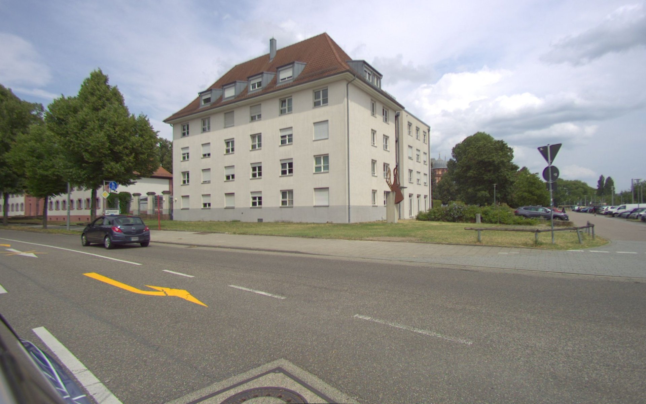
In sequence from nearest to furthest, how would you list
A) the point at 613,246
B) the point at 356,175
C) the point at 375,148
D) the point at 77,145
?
the point at 613,246
the point at 77,145
the point at 356,175
the point at 375,148

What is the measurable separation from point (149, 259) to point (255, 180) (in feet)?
69.6

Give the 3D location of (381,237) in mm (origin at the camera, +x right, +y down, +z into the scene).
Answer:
(3048, 1684, 16071)

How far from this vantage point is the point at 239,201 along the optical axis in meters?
33.1

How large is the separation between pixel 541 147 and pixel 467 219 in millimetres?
18214

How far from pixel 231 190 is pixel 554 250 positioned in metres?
28.2

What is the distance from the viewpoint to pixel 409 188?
126 ft

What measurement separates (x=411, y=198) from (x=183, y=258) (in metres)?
32.5

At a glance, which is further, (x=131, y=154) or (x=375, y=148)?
(x=375, y=148)

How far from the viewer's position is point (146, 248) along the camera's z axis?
1534 cm

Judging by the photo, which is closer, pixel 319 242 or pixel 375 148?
pixel 319 242

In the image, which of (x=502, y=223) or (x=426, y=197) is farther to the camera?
(x=426, y=197)

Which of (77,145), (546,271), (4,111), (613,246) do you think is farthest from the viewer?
(4,111)

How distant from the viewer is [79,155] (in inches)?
902

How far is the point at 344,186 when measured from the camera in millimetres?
26436

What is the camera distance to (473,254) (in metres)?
10.8

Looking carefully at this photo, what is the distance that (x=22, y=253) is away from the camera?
13.0m

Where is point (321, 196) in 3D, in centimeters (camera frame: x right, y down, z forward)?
(29, -33, 2781)

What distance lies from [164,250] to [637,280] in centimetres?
1481

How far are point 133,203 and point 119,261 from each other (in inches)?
1519

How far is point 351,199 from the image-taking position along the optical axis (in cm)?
2707

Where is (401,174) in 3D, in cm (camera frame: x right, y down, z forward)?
(929, -281, 3713)

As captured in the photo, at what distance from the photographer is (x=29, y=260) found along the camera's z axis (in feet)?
34.9
